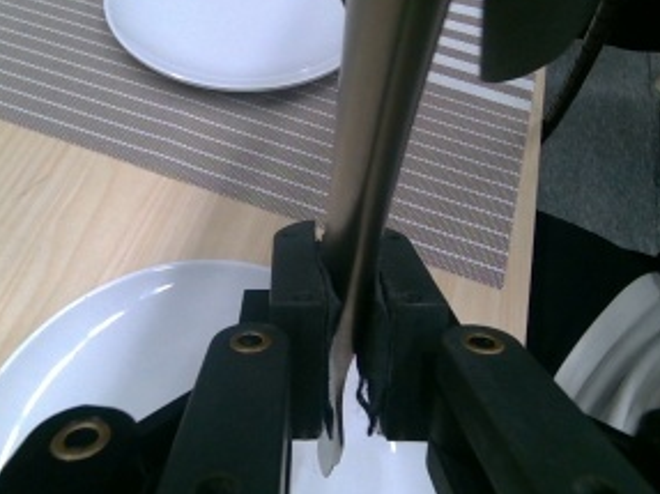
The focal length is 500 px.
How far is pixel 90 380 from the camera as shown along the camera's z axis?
0.228 metres

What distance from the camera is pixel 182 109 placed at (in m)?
0.330

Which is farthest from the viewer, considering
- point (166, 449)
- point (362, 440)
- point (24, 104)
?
point (24, 104)

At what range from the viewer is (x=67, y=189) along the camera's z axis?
288 millimetres

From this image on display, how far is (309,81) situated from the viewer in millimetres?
336

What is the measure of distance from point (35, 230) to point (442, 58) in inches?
12.19

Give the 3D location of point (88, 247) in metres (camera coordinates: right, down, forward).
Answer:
(-0.136, 0.000, 0.271)

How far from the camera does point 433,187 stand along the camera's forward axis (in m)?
0.323

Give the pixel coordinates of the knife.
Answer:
[378,116]

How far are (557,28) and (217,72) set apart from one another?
0.997 feet

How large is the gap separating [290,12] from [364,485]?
33.4cm

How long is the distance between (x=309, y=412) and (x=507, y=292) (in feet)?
0.763

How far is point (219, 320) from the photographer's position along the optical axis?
0.253 metres

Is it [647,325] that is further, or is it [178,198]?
[647,325]

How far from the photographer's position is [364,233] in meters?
0.077

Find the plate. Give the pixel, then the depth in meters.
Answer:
(120, 357), 0.236 meters

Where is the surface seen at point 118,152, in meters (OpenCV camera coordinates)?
(-0.134, -0.059, 0.305)

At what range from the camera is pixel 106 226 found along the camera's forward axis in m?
0.279

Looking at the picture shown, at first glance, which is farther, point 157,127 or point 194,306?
point 157,127
